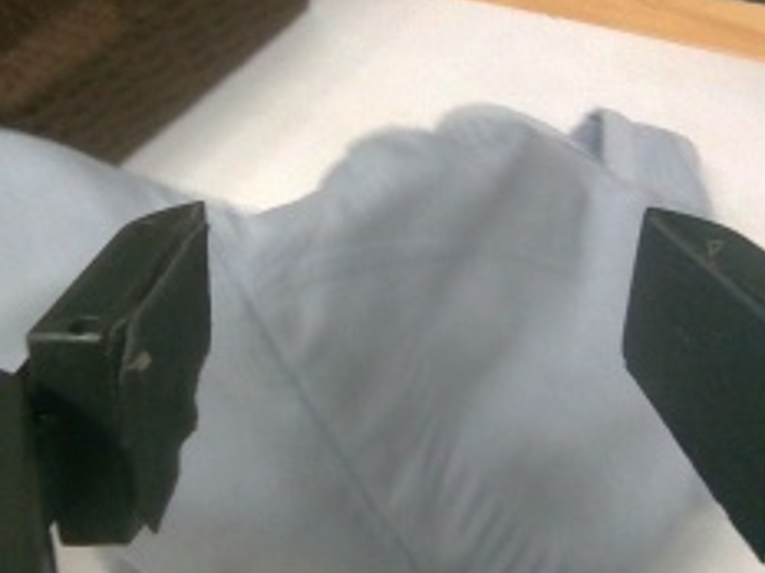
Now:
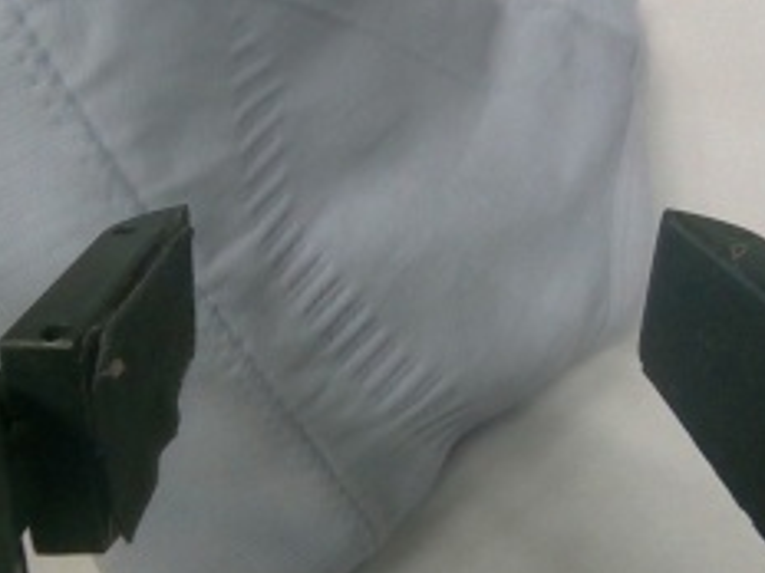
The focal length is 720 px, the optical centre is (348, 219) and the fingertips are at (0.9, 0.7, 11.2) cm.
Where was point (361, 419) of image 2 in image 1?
[469, 567]
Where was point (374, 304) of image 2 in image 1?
[483, 476]
